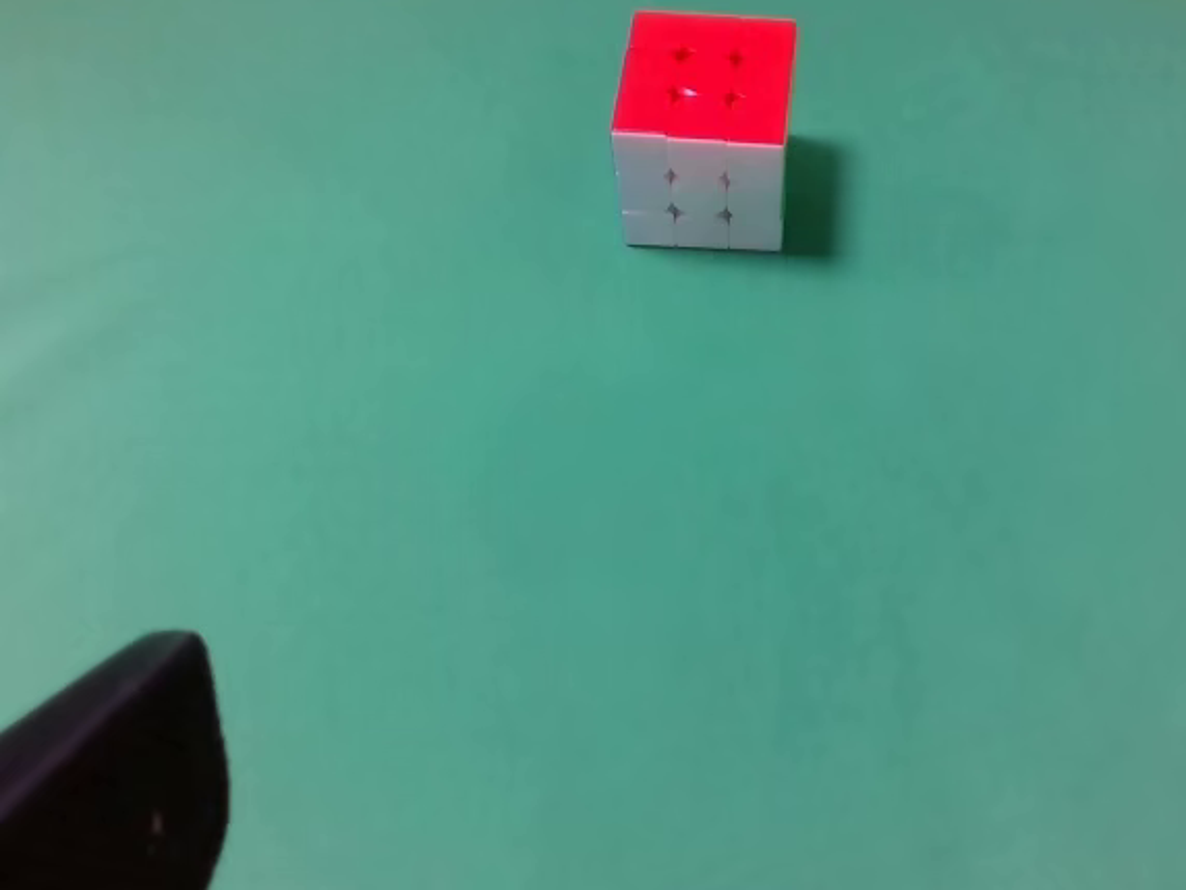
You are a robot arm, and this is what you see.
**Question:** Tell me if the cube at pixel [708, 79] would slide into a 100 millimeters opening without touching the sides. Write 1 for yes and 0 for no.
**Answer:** 1

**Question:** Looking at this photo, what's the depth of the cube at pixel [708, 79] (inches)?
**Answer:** 16.0 inches.

